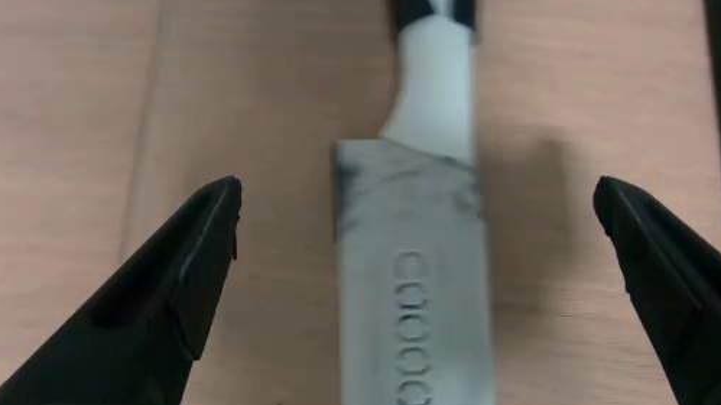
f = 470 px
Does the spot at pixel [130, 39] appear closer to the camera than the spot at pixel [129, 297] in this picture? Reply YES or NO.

NO.

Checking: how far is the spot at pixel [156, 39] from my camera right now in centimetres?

Around 18.8 cm.

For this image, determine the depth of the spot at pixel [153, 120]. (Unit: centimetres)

Close to 17.9 cm.

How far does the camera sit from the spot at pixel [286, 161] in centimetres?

The depth is 17.3 cm.

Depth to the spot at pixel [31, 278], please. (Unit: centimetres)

The depth is 16.2 cm.

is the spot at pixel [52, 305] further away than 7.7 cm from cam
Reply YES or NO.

YES.

